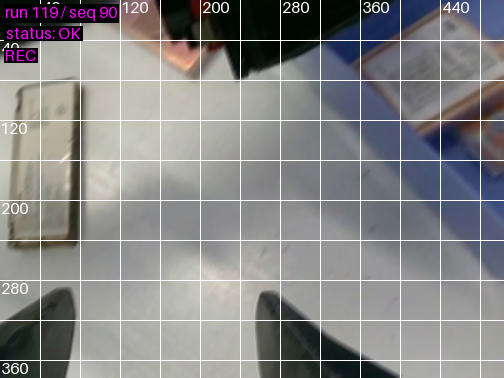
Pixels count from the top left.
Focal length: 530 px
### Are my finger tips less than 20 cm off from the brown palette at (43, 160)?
no

